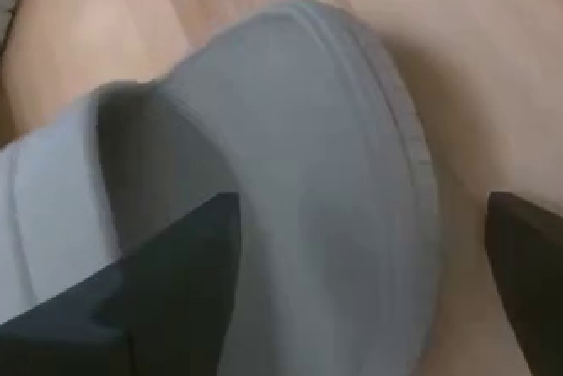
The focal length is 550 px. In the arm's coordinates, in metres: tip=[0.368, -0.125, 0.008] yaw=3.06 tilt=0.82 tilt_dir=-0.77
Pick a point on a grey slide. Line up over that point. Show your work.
Grey slide: pixel (275, 122)
Spot straight below the gripper: (374, 210)
Gap right in the image ≈ -0.021 m
Gap up in the image ≈ 0.018 m
Image right, in the arm's axes = (cos(yaw), sin(yaw)) = (cos(3.06), sin(3.06)) = (-0.997, 0.082)
Image up, in the arm's axes = (-sin(yaw), cos(yaw)) = (-0.082, -0.997)
Move = gap right · image right + gap up · image up = -0.021 · (-0.997, 0.082) + 0.018 · (-0.082, -0.997) = (0.019, -0.020) m
Goal = tip + move = (0.368, -0.125) + (0.019, -0.020) = (0.387, -0.145) m
Length of the move = √(0.019² + (-0.020)²) = 0.028 m
Lined up before moving (within 0.02 m)? 0.028 ≥ 0.02, so no
